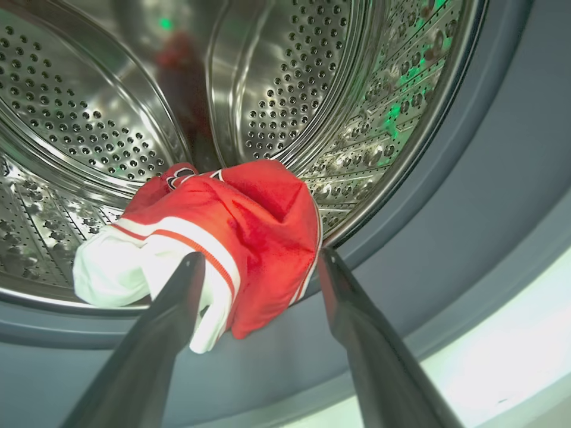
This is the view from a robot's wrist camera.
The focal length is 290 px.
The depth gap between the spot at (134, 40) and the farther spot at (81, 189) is 6.7 cm.
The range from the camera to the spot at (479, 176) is 12.7 cm.
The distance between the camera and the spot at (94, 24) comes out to 28.6 cm.
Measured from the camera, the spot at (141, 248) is 13.8 cm away.
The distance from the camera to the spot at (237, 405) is 12.7 cm.
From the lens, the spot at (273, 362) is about 14.1 cm away.
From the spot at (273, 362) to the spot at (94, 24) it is 36.8 cm.
